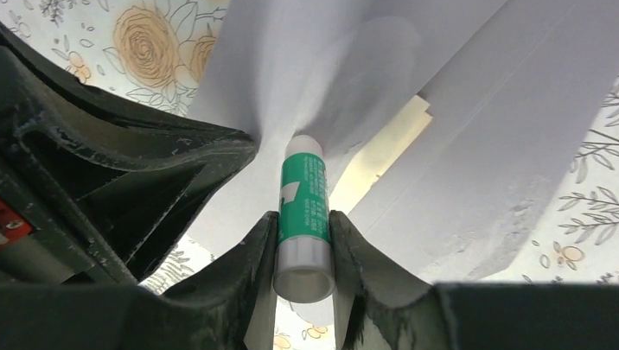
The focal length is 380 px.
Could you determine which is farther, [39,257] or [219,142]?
[219,142]

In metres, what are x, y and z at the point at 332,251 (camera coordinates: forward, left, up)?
(0.122, -0.007, -0.025)

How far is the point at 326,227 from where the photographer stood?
128mm

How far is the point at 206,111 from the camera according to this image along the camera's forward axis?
0.191 meters

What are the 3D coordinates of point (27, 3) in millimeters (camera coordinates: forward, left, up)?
(201, 155, 94)

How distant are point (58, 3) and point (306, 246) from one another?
19.0 centimetres

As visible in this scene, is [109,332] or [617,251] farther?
[617,251]

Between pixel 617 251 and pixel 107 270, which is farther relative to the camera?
pixel 617 251

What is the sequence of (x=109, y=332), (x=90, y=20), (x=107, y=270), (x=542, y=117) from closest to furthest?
(x=109, y=332) < (x=107, y=270) < (x=542, y=117) < (x=90, y=20)

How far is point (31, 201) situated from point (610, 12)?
169mm

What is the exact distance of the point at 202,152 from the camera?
0.461ft

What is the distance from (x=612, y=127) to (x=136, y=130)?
6.48 inches

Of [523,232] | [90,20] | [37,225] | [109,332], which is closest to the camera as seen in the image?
[109,332]

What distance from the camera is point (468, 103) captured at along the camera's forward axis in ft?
0.479

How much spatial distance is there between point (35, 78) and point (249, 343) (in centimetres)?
7.4

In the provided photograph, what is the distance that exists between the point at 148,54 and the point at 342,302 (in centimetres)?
15.9

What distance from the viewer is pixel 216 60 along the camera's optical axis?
0.577ft

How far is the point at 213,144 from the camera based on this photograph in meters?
0.148

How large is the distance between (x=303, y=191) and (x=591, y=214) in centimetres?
11.6

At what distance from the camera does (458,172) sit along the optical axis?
0.524 feet

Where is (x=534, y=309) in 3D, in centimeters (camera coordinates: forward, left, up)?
(3.2, -1.9, -1.1)

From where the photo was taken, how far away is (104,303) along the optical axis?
32mm

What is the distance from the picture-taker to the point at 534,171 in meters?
0.149
